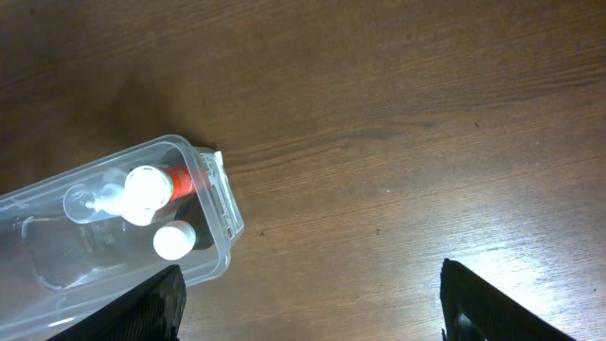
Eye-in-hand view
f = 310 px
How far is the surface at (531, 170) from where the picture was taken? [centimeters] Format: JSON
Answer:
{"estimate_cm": 33.0}
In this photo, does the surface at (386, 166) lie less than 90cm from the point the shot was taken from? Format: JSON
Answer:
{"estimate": true}
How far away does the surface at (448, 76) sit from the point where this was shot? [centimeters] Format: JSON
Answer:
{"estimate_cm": 33.1}
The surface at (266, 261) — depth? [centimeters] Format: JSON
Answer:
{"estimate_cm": 36.9}
